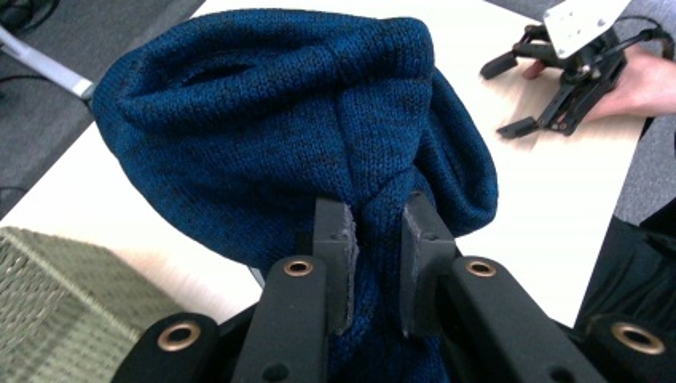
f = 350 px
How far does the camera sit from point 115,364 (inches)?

roughly 13.5 inches

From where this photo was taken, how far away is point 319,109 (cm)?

roughly 9.3 centimeters

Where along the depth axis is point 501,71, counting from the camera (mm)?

roughly 420 millimeters

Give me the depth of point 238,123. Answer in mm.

roughly 92 millimeters

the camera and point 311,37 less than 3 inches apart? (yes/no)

no

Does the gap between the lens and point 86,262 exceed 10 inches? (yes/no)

yes

